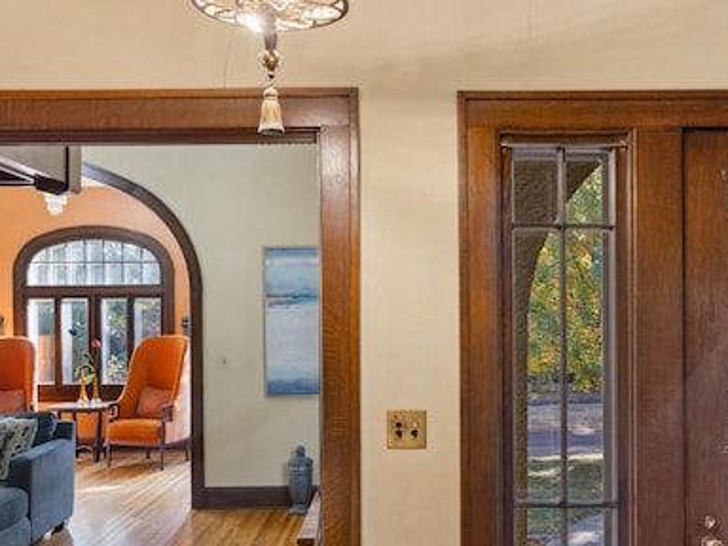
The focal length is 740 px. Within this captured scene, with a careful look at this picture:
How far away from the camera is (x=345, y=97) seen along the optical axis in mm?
2175

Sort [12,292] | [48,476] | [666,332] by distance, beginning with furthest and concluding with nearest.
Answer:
1. [12,292]
2. [48,476]
3. [666,332]

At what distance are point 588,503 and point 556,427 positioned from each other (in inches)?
9.5

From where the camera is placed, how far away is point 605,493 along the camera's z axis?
2.11m

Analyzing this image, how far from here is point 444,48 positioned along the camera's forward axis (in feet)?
7.10

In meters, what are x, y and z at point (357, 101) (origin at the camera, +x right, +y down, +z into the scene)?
(-0.02, -0.49, 2.17)

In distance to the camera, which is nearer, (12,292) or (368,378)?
(368,378)

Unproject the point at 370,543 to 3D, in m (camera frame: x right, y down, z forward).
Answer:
(0.02, 0.78, 2.10)

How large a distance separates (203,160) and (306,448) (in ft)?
8.06

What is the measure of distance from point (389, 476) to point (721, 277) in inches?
44.1

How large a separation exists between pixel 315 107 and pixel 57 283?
7.21m

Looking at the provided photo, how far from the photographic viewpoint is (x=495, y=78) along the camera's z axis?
2144 millimetres

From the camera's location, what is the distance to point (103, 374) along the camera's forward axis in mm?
8459

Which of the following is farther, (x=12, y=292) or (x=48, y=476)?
(x=12, y=292)

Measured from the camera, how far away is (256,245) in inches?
239

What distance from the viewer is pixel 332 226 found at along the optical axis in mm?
2153

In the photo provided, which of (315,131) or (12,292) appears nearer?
(315,131)

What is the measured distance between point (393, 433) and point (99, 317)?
23.3ft

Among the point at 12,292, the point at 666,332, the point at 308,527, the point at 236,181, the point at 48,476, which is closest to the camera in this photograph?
the point at 666,332

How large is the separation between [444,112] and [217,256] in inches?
164

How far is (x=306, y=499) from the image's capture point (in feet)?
19.0

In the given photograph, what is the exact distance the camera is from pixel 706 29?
2124 mm

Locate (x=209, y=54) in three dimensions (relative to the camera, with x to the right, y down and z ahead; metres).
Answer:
(-0.44, -0.63, 2.21)
